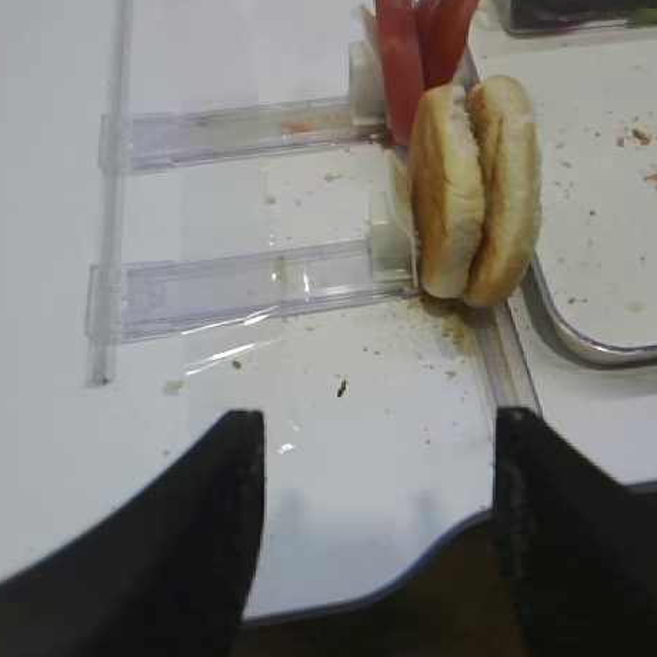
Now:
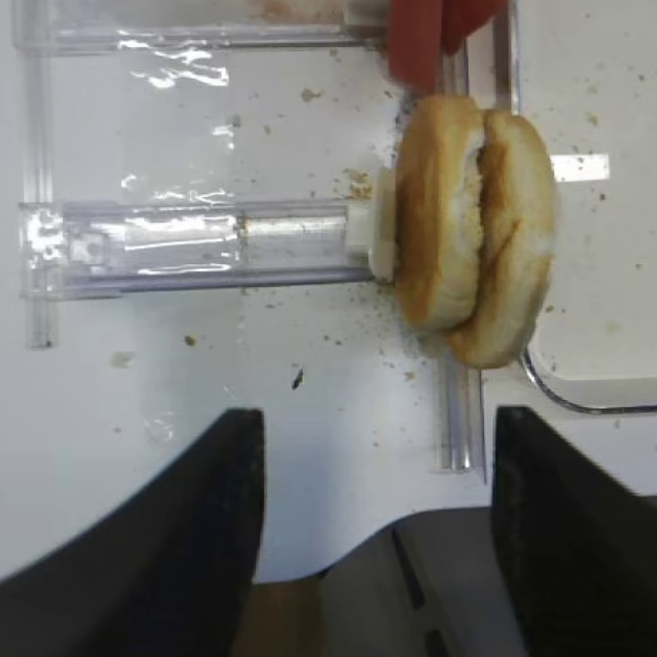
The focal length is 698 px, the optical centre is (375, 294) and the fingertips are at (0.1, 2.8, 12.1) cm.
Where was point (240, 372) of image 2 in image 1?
[285, 387]
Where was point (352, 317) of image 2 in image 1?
[387, 330]
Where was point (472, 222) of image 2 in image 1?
[466, 136]
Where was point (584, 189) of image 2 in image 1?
[575, 209]
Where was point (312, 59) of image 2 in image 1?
[330, 156]
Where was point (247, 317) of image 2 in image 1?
[290, 340]
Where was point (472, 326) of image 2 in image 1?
[484, 249]
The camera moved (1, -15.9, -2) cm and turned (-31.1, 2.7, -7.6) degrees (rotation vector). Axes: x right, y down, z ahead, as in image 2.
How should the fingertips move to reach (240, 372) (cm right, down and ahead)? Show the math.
Same point in image 1: (285, 387)
Lens distortion: small
Corrected for the turn = (285, 387) rotated by (31.1, -2.7, 7.6) degrees = (256, -27)
Disparity in y = -27 − 372 = -399 px
Pixels from centre = -27 − 294 = -321 px
Depth = (focal length × move down − pixels from centre × move ahead) ÷ disparity = (698 × (-15.9) − (-321) × (-2)) ÷ (-399) = (-11098.2 − 642) ÷ (-399) = -11740.2 ÷ (-399) = 29.4 cm
Right of the camera = (x − centre x) × depth ÷ focal length = (240 − 375) × 29.4 ÷ 698 = -5.7 cm
Down from the camera = (y − centre y) × depth ÷ focal length = (372 − 294) × 29.4 ÷ 698 = 3.3 cm
Offset = (right, down, depth) − fingertips = (-5.7, 3.3, 29.4) − (0.1, 2.8, 12.1) = (-5.8, 0.5, 17.3) cm
Would closing now pinch that exact spot? no
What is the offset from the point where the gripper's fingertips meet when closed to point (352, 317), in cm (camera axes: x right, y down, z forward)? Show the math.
Same point in image 1: (387, 330)
Lens distortion: small
Corrected for the turn = (387, 330) rotated by (31.1, -2.7, 7.6) degrees = (375, -79)
Disparity in y = -79 − 317 = -396 px
Pixels from centre = -79 − 294 = -373 px
Depth = (focal length × move down − pixels from centre × move ahead) ÷ disparity = (698 × (-15.9) − (-373) × (-2)) ÷ (-396) = (-11098.2 − 746) ÷ (-396) = -11844.2 ÷ (-396) = 29.9 cm
Right of the camera = (x − centre x) × depth ÷ focal length = (352 − 375) × 29.9 ÷ 698 = -1.0 cm
Down from the camera = (y − centre y) × depth ÷ focal length = (317 − 294) × 29.9 ÷ 698 = 1.0 cm
Offset = (right, down, depth) − fingertips = (-1.0, 1.0, 29.9) − (0.1, 2.8, 12.1) = (-1.1, -1.8, 17.8) cm
Would closing now pinch that exact spot? no
